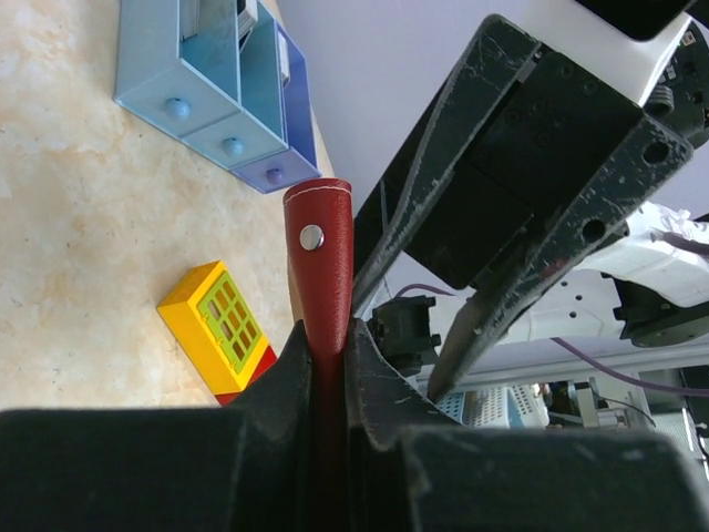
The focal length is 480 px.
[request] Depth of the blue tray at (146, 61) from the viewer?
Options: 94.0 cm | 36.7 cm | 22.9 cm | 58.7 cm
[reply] 36.7 cm
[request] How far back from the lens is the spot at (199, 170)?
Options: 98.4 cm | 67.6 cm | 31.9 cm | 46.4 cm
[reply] 46.4 cm
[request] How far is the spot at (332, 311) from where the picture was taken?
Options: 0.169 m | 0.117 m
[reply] 0.117 m
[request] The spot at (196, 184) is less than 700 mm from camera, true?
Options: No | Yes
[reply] Yes
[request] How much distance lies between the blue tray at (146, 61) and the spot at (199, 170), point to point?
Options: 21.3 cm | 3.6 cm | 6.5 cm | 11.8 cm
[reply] 11.8 cm
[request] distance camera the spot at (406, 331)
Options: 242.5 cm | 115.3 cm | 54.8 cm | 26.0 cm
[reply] 54.8 cm
